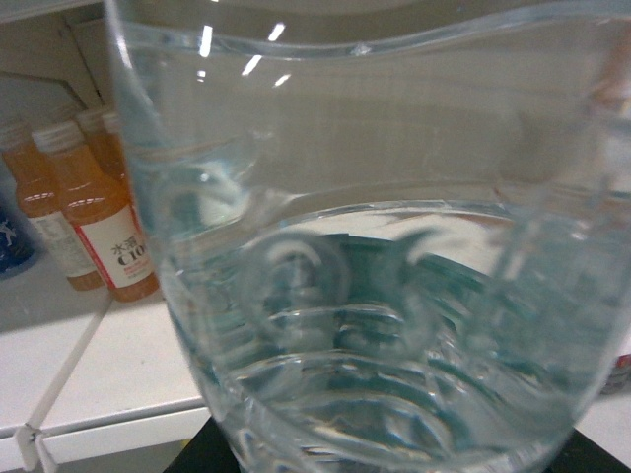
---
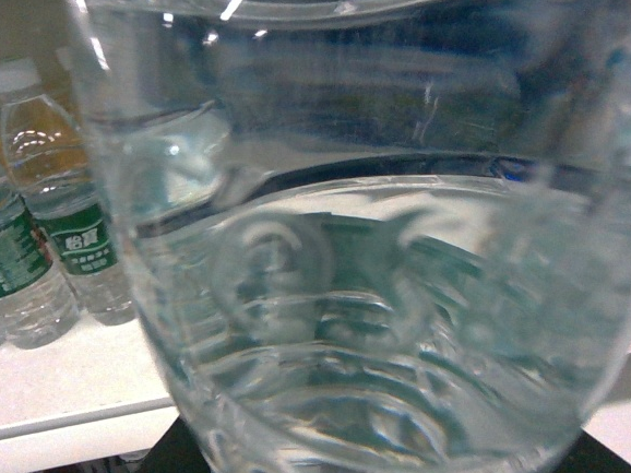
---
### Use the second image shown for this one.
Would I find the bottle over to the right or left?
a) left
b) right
a

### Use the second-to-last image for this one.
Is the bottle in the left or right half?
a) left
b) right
a

